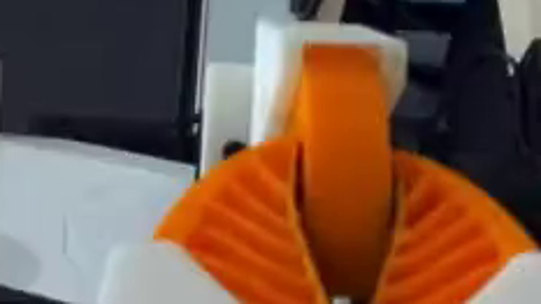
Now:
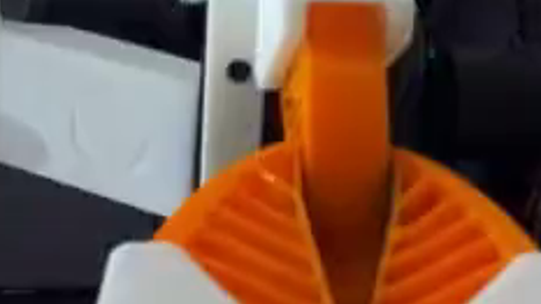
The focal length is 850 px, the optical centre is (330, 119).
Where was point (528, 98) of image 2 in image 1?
[526, 214]
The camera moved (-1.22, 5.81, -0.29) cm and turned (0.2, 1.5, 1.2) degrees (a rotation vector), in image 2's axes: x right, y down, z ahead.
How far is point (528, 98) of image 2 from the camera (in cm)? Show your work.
Same point in image 1: (526, 214)
Lens distortion: small
Corrected for the turn = (526, 214) rotated by (-0.2, -1.5, -1.2) degrees = (505, 213)
Disparity in y = 213 − 98 = 115 px
Pixels from centre = 213 − 119 = 94 px
Depth = (focal length × move down − pixels from centre × move ahead) ÷ disparity = (850 × 5.81 − 94 × (-0.29)) ÷ 115 = (4938.5 − (-27.26)) ÷ 115 = 4965.76 ÷ 115 = 43.2 cm
